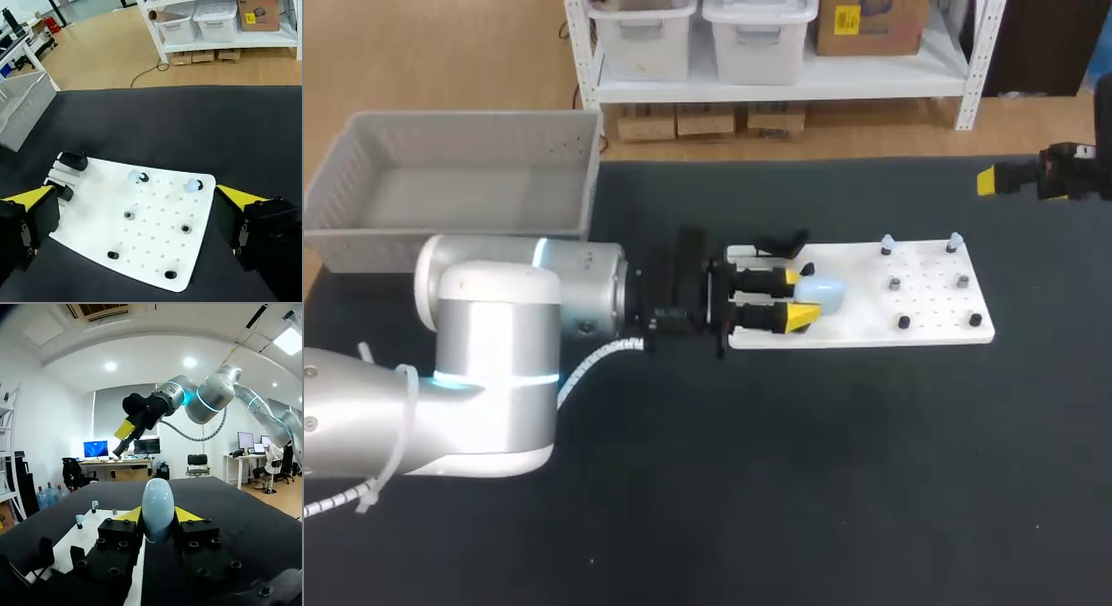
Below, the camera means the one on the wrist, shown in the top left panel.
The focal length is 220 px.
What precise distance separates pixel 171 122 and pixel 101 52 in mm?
2304

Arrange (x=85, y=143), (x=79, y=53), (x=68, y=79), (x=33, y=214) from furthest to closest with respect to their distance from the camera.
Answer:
1. (x=79, y=53)
2. (x=68, y=79)
3. (x=85, y=143)
4. (x=33, y=214)

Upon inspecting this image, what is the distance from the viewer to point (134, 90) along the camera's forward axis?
1.476 ft

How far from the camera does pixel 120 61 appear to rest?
1995mm

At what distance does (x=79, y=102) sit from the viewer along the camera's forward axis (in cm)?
49.9

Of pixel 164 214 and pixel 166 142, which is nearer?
pixel 164 214

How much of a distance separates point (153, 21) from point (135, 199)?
146.7 centimetres

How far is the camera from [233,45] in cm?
133.8

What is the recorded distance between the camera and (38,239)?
8.1 centimetres

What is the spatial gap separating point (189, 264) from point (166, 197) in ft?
0.317

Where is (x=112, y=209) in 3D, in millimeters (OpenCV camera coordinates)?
(-54, 87, 301)

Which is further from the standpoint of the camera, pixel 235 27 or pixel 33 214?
pixel 235 27

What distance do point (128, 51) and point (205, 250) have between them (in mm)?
2177

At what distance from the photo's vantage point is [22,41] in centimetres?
149.6

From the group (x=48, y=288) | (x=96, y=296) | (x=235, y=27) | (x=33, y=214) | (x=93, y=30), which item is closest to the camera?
(x=33, y=214)

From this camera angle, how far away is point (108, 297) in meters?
0.233

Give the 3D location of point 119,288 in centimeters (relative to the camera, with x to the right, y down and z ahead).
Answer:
(-3.8, 18.2, 23.7)

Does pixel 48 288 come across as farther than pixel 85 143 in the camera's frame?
No

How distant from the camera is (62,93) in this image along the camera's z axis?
1.829 feet

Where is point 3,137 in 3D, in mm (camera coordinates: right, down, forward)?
(-354, -18, 432)

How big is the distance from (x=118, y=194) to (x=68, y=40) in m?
3.518

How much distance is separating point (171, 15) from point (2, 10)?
293.7cm

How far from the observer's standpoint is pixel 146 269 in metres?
0.238
